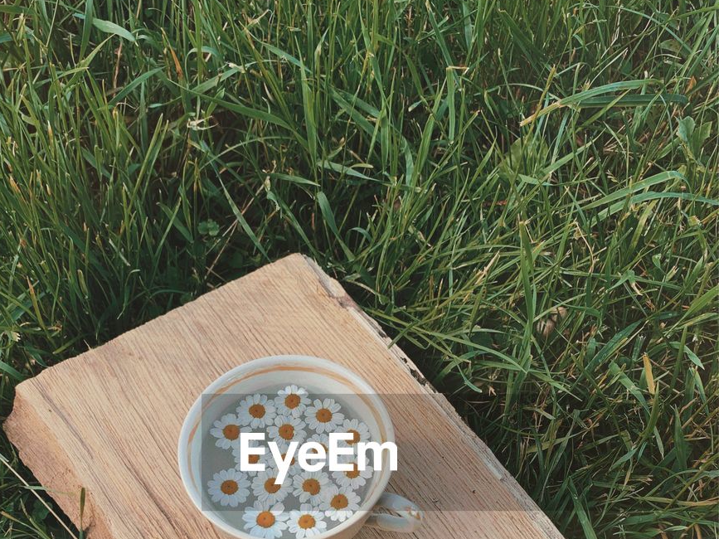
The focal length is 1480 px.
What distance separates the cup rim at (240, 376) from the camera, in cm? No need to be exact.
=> 68cm, roughly.
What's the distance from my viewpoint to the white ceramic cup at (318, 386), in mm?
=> Close to 688mm.
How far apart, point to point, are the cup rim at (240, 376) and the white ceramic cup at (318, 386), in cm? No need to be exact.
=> Somewhere around 4cm.
